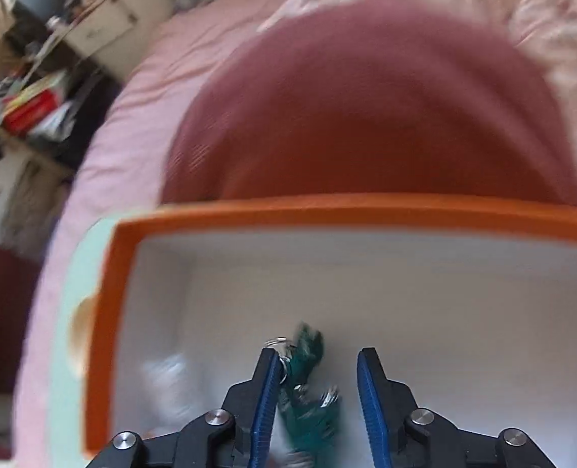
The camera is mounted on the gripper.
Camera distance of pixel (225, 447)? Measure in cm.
6.5 centimeters

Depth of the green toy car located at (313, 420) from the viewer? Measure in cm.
12.5 centimeters

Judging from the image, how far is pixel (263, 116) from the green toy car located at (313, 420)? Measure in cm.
17.0 centimeters

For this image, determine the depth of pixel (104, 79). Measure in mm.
1192 millimeters

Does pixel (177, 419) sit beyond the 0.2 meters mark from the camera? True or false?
false

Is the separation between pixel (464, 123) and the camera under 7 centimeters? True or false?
false

